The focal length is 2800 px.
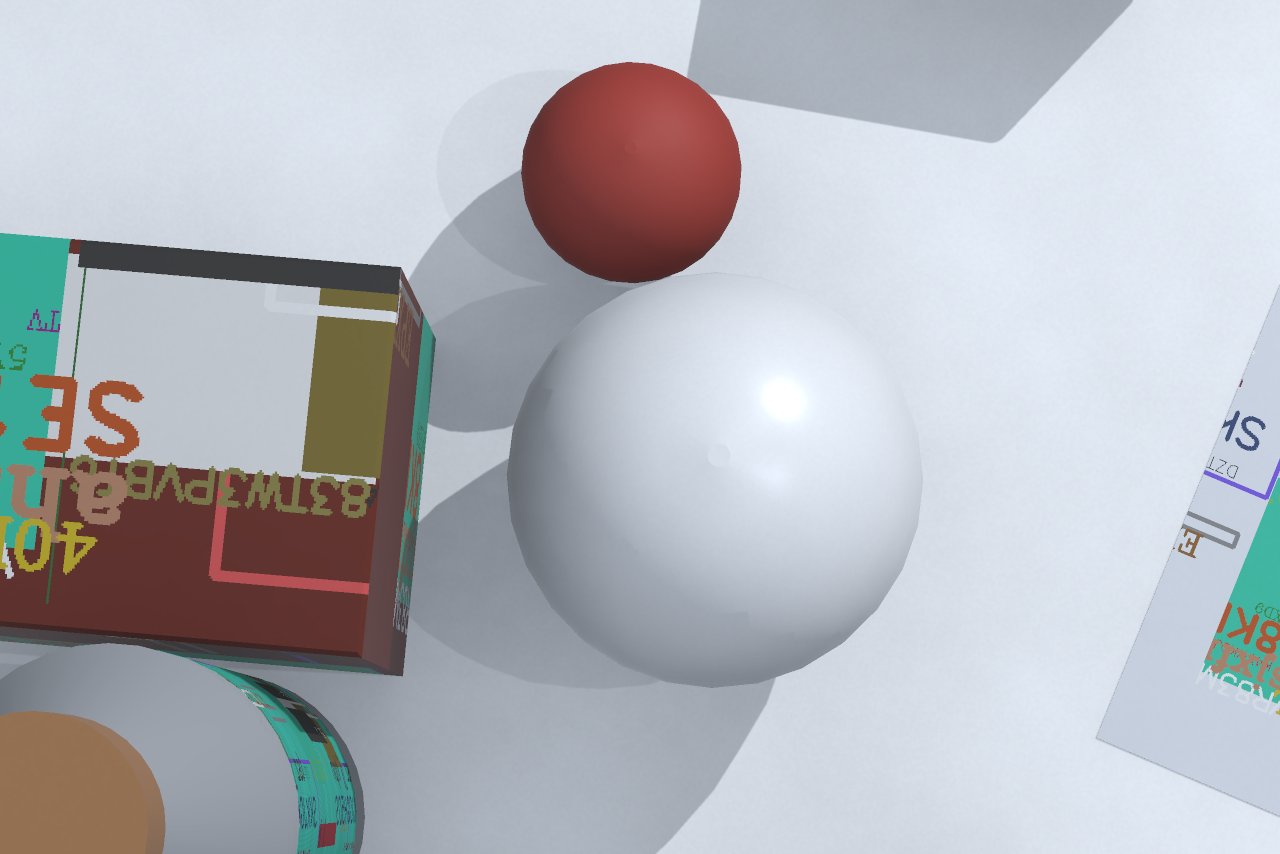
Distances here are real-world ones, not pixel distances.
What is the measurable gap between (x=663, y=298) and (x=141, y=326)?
86mm

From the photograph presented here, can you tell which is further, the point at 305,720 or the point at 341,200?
the point at 341,200

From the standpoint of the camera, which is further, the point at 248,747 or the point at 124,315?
the point at 124,315

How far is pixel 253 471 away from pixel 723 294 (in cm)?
8.3

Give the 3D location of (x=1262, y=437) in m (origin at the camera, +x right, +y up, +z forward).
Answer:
(0.116, -0.002, 0.520)

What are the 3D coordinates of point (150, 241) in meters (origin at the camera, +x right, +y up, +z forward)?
(-0.092, 0.035, 0.526)

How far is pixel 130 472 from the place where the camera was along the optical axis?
1.461ft

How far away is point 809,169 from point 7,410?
162 millimetres

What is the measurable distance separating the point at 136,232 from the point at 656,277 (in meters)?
0.10

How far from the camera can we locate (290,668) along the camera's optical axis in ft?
1.69

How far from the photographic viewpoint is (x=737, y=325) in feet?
1.51

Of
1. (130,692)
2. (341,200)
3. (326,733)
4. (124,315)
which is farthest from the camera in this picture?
(341,200)

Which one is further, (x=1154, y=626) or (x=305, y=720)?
(x=1154, y=626)

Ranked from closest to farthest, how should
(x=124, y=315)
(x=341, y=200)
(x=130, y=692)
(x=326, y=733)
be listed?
(x=130, y=692)
(x=124, y=315)
(x=326, y=733)
(x=341, y=200)

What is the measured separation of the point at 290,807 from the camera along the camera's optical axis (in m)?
0.41

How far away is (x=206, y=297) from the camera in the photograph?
0.45 metres

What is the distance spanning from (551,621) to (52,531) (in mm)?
107

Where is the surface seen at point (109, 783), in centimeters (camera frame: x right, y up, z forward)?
(-6.7, -4.5, 35.5)

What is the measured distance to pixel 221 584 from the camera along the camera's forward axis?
0.44m

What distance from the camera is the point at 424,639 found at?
51.6 centimetres

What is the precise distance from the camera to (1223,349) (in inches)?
20.56

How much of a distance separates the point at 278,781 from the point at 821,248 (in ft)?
0.56

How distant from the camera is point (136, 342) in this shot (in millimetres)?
448
